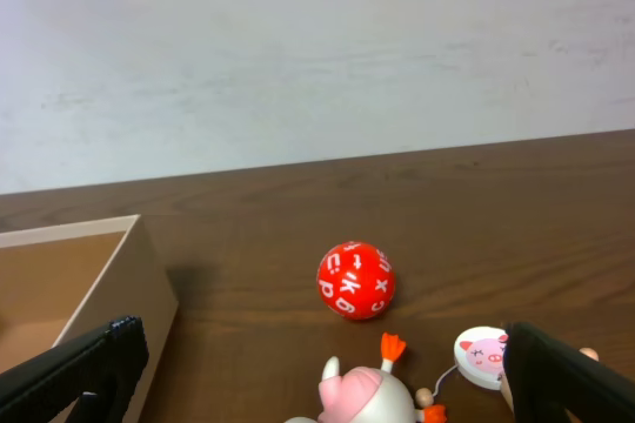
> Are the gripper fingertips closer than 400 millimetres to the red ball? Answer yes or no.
yes
